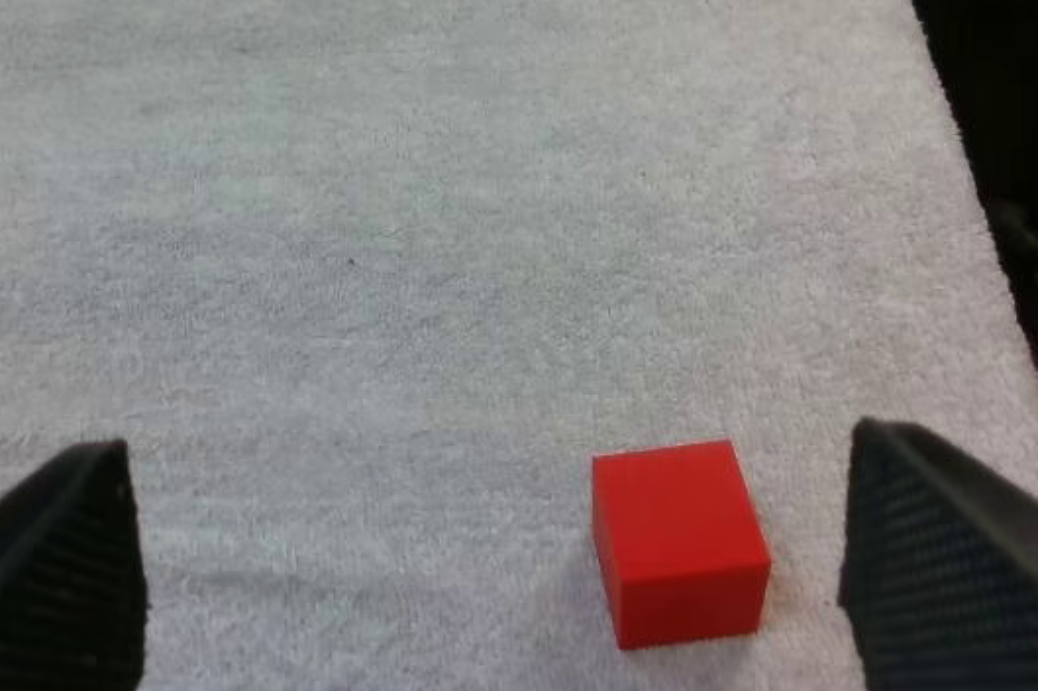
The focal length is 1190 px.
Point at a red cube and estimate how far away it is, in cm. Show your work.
Pixel: (677, 536)
Opposite edges: (668, 449), (694, 639)
Span in the image = √((694 − 668)² + (639 − 449)²) = 192 px
Actual span ≈ 5.2 cm
Distance from the camera = focal length × actual span ÷ span in the image = 1190 × 5.2 ÷ 192 = 32.2 cm
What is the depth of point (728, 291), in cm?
41.7
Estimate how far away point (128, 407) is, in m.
0.409
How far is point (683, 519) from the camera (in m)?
0.315
